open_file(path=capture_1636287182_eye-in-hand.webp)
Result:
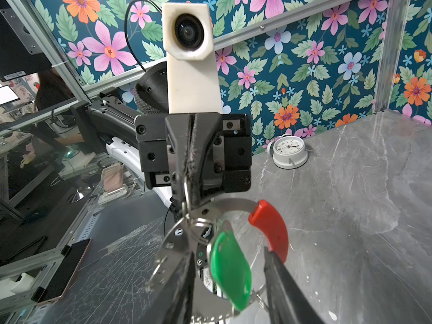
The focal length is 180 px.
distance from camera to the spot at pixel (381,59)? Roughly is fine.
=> ~609 mm
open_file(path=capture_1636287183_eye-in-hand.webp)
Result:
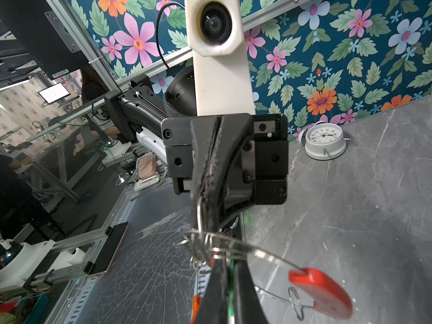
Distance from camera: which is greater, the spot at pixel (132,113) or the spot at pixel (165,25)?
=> the spot at pixel (165,25)
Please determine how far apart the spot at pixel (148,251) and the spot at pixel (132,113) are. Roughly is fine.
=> ~401 mm
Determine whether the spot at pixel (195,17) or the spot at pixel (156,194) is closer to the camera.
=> the spot at pixel (195,17)
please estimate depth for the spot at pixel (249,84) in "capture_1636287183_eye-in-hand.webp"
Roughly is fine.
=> ~142 mm
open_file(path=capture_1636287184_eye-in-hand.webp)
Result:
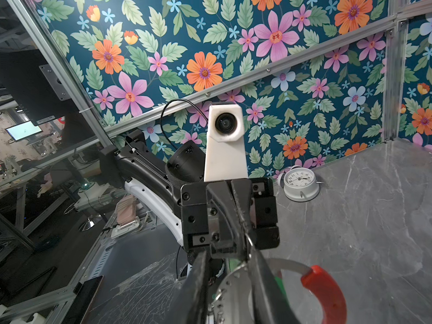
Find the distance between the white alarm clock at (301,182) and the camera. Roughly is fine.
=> ~587 mm
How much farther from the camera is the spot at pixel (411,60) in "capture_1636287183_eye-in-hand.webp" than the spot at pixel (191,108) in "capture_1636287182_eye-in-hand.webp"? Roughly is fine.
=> 363 mm
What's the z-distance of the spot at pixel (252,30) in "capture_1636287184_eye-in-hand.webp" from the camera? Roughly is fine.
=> ~550 mm
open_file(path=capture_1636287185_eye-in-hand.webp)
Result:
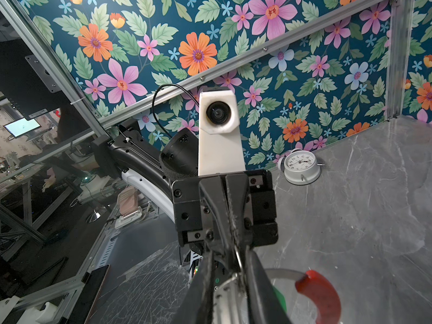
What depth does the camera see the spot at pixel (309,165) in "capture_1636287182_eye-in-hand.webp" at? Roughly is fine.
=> ~569 mm
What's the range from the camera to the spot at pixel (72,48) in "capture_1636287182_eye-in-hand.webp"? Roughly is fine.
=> ~552 mm
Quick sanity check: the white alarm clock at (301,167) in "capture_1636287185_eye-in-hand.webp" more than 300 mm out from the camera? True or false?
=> true
